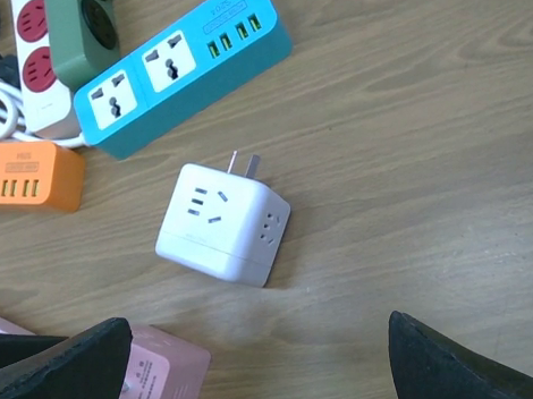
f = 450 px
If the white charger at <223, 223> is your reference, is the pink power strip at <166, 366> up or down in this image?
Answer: Down.
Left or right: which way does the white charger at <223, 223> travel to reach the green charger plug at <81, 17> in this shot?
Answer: Left.
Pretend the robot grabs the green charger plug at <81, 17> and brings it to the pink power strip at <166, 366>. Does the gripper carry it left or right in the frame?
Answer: Right.
